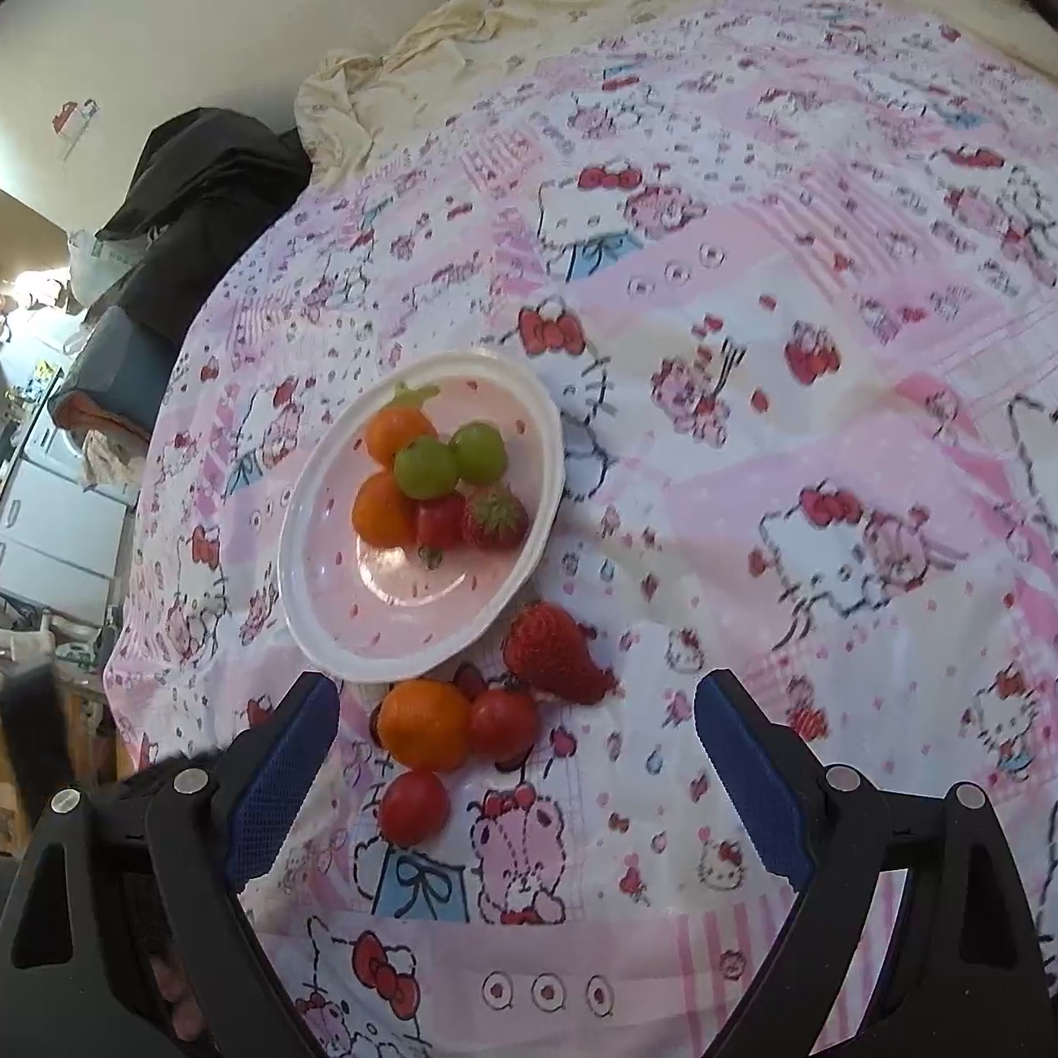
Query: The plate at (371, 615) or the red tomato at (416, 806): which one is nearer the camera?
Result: the red tomato
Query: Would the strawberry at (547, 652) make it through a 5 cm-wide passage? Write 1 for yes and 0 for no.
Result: 1
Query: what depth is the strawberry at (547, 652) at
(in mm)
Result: 190 mm or so.
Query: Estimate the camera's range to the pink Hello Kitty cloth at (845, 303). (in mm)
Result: It's roughly 174 mm from the lens.
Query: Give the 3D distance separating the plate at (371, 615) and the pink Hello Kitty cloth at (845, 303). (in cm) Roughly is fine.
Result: About 30 cm, straight-line.
